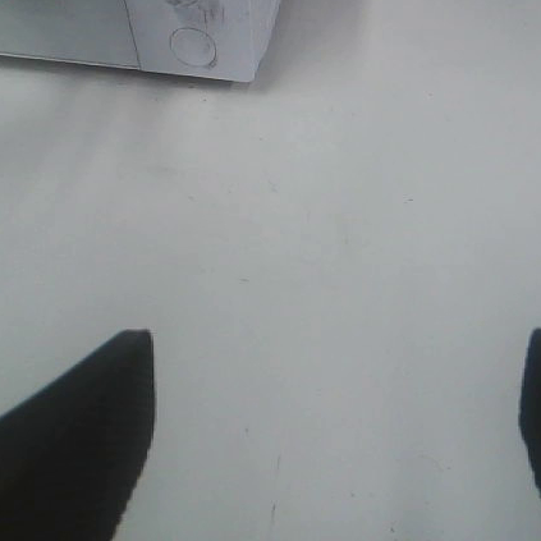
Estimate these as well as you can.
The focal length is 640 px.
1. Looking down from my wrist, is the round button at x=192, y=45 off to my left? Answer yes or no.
yes
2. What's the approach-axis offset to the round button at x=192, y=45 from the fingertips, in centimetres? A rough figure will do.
41 centimetres
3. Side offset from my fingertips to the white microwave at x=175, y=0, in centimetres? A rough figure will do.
left by 11 centimetres
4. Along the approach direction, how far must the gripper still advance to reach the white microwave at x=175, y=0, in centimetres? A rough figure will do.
37 centimetres
